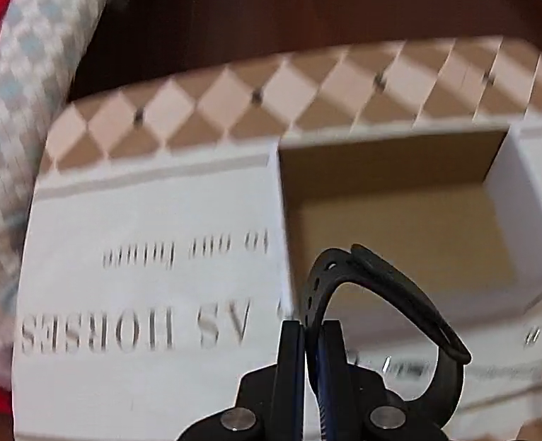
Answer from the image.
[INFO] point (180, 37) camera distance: 120.1 centimetres
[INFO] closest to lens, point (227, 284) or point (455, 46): point (227, 284)
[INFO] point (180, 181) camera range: 38.0 centimetres
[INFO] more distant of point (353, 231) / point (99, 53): point (99, 53)
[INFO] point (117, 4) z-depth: 131.6 centimetres
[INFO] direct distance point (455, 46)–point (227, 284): 35.7 centimetres
